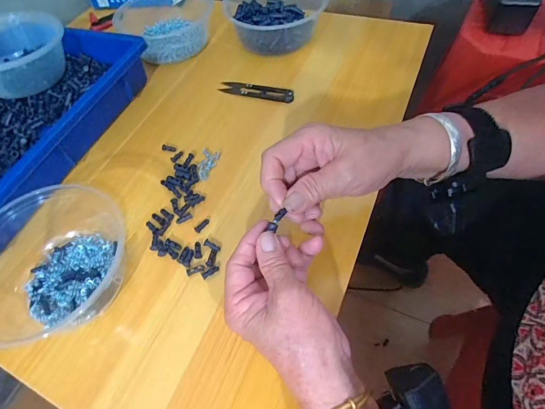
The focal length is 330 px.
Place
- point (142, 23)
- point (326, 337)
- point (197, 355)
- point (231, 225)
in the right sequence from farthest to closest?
1. point (142, 23)
2. point (231, 225)
3. point (197, 355)
4. point (326, 337)

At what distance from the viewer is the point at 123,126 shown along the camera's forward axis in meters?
0.420

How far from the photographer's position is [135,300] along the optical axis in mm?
289

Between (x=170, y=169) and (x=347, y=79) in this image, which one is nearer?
(x=170, y=169)

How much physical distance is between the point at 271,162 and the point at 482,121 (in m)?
0.169

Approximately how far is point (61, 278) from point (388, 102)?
1.317 feet

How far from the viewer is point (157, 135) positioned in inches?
15.70

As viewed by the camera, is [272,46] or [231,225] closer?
[231,225]

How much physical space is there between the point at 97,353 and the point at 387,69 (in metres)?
0.468

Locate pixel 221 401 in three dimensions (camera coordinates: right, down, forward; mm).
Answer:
(-38, 144, 241)

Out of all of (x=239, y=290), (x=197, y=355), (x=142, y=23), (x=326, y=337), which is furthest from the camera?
(x=142, y=23)

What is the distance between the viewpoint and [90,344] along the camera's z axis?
268 millimetres

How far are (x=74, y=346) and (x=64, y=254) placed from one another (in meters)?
0.087

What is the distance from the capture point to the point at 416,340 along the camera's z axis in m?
0.742

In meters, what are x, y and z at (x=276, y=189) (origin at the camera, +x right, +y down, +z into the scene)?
(0.002, -0.011, 0.246)

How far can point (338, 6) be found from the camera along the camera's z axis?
914 mm

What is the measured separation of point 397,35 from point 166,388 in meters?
0.531

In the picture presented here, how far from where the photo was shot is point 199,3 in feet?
1.884

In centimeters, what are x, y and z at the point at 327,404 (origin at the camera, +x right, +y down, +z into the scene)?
(3.2, 11.9, 20.2)

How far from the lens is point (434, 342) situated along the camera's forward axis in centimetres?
73.5

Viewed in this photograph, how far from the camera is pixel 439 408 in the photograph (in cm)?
22.5

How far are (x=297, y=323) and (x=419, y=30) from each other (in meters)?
0.476

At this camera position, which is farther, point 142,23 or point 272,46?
point 142,23
